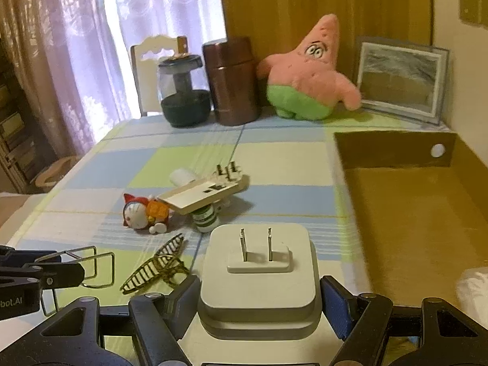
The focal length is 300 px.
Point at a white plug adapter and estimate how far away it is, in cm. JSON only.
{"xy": [259, 291], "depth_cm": 12.2}
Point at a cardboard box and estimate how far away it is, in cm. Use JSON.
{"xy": [431, 218], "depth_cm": 35.2}
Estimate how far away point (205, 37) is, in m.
1.424
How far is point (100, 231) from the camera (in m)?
0.414
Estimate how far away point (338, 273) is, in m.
0.314
